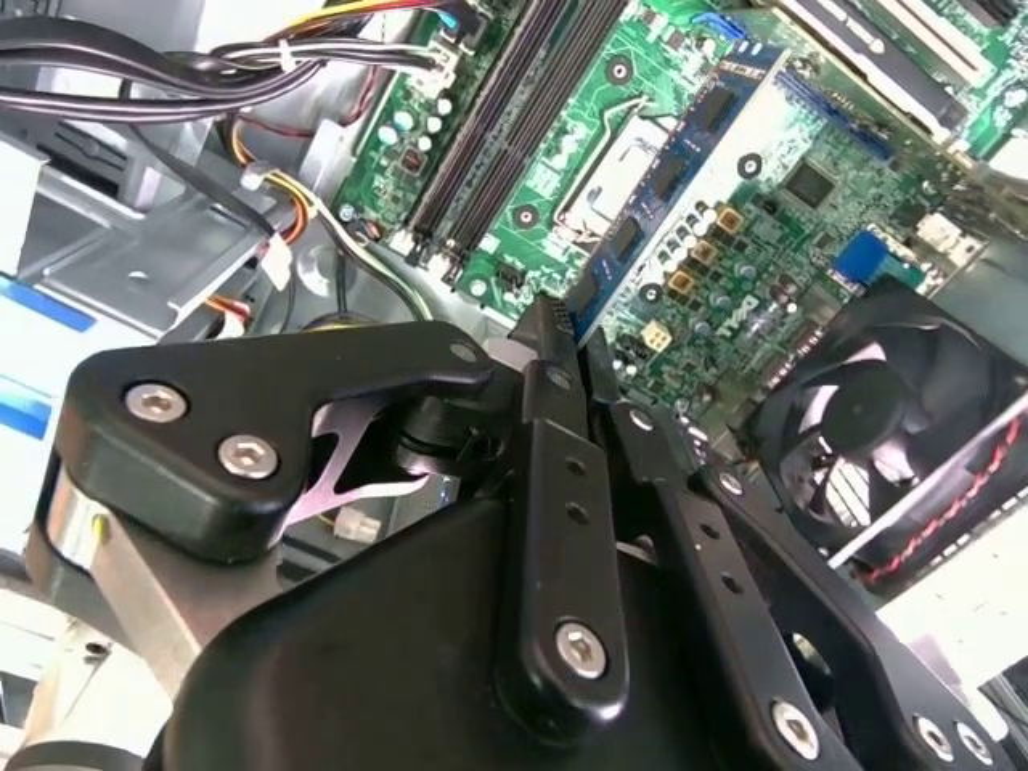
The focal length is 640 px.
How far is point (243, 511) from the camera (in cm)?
6.7
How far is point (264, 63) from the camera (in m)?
0.220
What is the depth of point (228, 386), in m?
0.080
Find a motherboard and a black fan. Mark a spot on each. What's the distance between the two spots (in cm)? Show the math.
Motherboard: pixel (783, 143), depth ≈ 28.6 cm
Black fan: pixel (897, 386), depth ≈ 23.5 cm
Difference across the image ≈ 11.1 cm
Depth difference = 28.6 − 23.5 = 5.1 cm
Total distance = √(difference across the image² + depth difference²) = √(11.1² + 5.1²) = 12.2 cm
